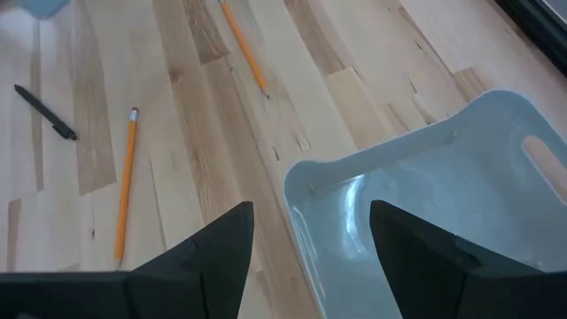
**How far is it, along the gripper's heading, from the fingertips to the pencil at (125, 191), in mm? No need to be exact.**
188

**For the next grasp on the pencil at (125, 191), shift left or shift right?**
left

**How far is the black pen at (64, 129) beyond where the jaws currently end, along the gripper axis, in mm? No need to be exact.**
249

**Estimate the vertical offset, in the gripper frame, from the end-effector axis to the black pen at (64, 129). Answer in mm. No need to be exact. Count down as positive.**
32

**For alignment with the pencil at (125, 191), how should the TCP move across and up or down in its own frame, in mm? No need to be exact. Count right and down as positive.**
-186, 87

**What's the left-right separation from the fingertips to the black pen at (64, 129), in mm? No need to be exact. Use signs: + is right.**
-284

